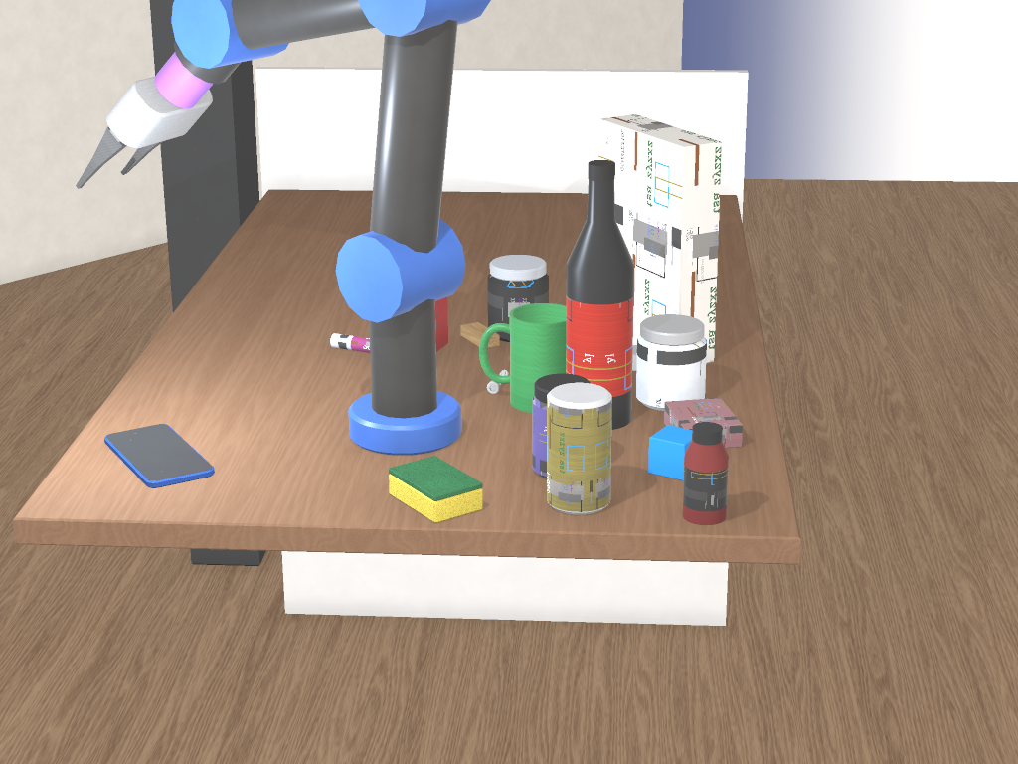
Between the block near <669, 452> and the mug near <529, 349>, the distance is 0.25 m.
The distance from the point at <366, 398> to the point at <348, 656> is 1.26 m.
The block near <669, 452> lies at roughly 1.92 m from the camera.
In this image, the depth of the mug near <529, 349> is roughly 2.09 m.
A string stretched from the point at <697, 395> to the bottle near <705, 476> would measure 0.32 m.
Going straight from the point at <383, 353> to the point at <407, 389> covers 0.05 m.
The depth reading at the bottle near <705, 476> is 1.80 m.
